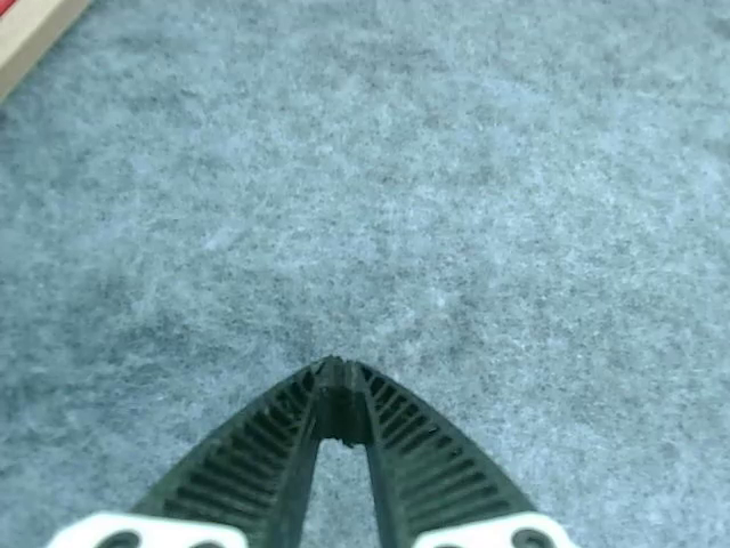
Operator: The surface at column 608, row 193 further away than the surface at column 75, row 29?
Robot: yes
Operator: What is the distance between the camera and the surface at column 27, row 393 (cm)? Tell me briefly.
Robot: Looks like 12.7 centimetres.
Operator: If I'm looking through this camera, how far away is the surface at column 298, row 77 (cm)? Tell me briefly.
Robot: 16.2 centimetres.
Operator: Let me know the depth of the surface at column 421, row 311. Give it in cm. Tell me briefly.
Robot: Looks like 15.2 centimetres.
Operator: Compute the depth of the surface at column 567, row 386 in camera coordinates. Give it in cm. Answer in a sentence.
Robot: It's 15.6 centimetres away.
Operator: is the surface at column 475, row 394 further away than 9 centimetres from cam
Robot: yes
